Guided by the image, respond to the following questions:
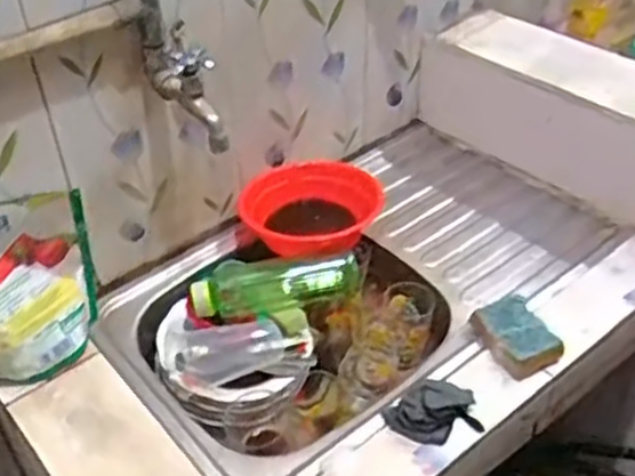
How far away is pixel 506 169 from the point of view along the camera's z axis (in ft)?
4.115

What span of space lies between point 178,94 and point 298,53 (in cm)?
27.2

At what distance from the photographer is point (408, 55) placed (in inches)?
48.33

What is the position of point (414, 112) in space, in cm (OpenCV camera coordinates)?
(15.6, -20.4, 129.1)

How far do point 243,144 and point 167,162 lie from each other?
143 mm

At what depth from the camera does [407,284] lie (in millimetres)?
1100

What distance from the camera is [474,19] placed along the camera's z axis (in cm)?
122.2

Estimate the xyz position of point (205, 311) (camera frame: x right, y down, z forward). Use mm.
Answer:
(-146, 95, 1014)

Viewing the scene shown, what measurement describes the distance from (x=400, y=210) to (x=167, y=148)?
0.384 m

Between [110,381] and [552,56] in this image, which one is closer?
[110,381]

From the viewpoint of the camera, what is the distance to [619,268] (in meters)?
1.076

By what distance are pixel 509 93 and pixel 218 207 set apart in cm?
47.4

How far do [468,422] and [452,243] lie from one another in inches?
12.98

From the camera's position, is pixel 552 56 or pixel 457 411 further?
pixel 552 56

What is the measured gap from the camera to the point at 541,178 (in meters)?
1.213

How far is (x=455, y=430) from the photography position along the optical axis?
0.887 m

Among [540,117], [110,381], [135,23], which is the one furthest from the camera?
[540,117]

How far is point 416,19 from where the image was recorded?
117.3 cm

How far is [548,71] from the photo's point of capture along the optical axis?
1155 mm

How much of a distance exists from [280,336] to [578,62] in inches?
22.27

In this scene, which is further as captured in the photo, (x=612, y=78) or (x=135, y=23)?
(x=612, y=78)

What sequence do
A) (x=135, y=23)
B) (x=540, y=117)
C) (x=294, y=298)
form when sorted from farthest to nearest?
(x=540, y=117)
(x=294, y=298)
(x=135, y=23)

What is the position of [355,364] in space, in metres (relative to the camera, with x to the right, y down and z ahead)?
(0.048, 0.162, 1.010)
